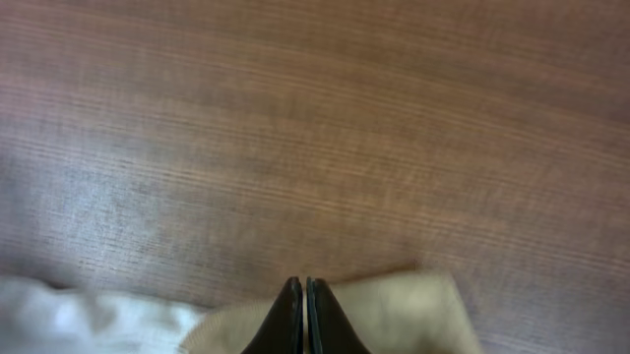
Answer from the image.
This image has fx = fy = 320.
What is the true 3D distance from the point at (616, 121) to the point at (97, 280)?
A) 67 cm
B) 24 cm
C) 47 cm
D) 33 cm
B) 24 cm
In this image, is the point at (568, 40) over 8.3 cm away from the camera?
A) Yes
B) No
A) Yes
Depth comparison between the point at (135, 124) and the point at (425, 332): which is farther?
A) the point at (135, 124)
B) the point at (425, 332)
A) the point at (135, 124)
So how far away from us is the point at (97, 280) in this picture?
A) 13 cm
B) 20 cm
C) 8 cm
A) 13 cm
